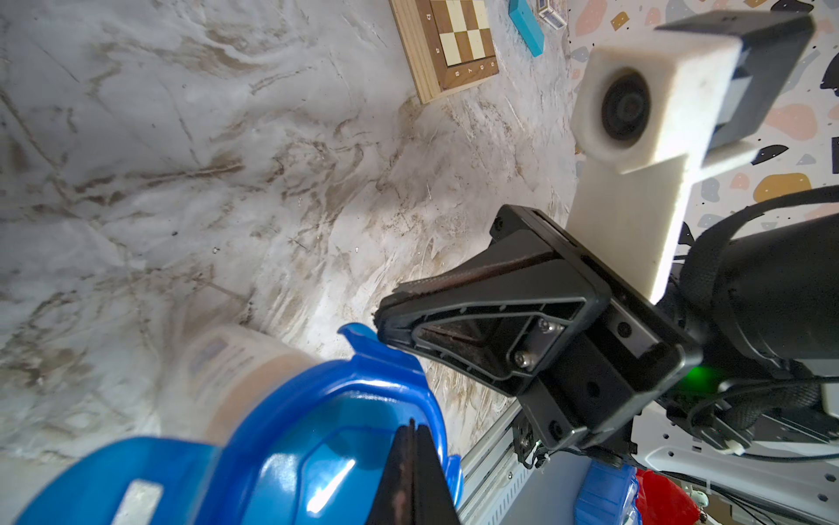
Give me the in-plane correction for aiming the gripper at the wooden chessboard located at (444, 28). [millimetres]
right: 28, up: 156

What's the camera's distance to the wooden chessboard located at (444, 28)? [millimetres] Leave out the unit.
276

